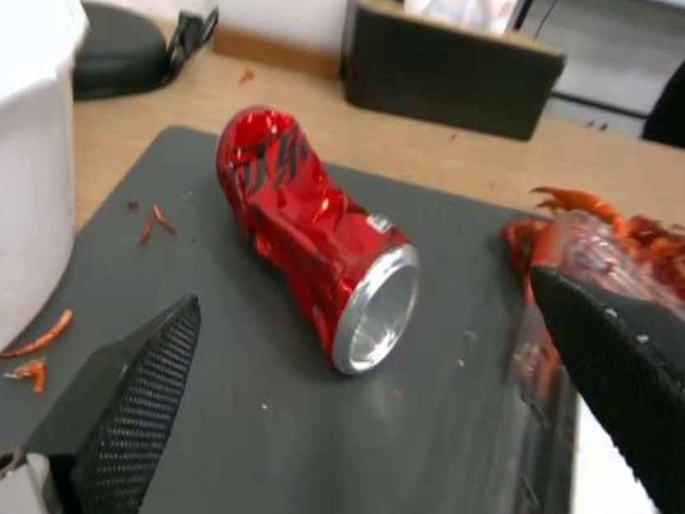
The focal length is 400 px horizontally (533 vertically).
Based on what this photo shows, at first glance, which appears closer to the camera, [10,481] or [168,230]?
[10,481]

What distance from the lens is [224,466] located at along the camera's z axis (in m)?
0.159

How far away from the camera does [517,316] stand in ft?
0.836

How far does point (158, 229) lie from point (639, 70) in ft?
10.276

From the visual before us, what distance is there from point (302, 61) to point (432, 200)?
0.779 ft

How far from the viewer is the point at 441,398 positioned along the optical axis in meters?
0.201

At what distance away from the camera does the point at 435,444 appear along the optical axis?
184 mm

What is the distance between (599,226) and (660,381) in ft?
0.650

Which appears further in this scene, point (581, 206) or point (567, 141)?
point (567, 141)

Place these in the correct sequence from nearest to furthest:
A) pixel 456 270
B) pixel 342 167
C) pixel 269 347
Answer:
pixel 269 347
pixel 456 270
pixel 342 167

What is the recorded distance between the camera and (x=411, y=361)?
21.3 centimetres

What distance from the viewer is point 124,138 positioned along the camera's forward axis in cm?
30.9

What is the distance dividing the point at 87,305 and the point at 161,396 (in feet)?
0.433

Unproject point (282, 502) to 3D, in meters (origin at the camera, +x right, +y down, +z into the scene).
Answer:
(-0.024, 0.072, 0.154)

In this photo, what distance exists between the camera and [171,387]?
9.9cm

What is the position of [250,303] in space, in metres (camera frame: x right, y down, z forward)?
(-0.051, 0.019, 0.217)

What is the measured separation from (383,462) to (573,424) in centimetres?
8.1

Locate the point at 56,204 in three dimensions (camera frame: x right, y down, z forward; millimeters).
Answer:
(-129, -18, 175)

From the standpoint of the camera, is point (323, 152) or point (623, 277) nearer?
point (623, 277)

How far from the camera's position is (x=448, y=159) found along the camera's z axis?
399mm

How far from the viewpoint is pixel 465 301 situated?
255 mm

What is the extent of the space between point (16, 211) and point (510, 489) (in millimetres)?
216

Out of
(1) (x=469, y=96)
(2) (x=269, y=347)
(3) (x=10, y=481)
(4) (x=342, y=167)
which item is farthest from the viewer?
(1) (x=469, y=96)
